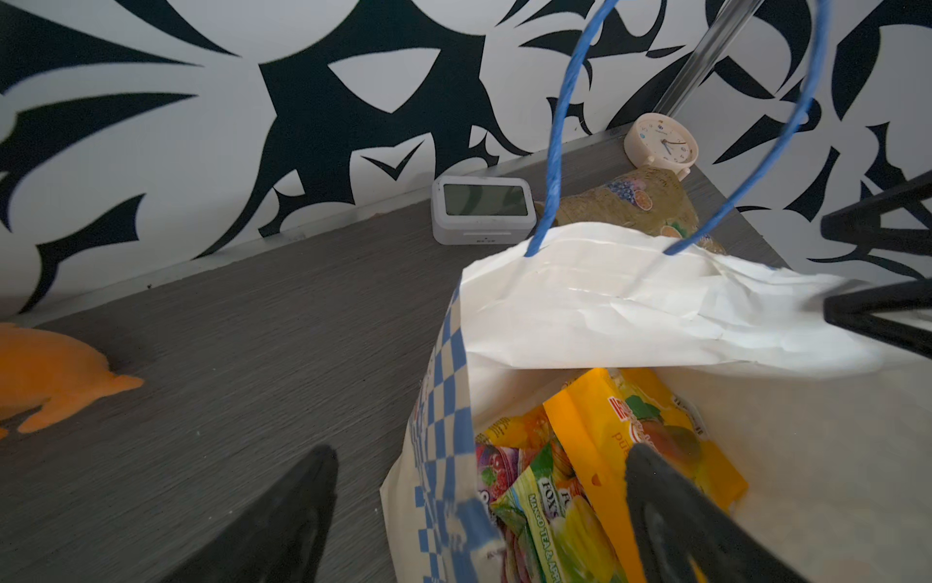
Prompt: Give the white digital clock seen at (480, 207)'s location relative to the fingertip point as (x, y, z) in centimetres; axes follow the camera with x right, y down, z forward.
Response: (0.4, -13.7, 32.5)

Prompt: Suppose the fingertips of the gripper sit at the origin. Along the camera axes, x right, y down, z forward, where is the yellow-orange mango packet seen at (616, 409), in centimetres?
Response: (10.4, 4.0, 14.9)

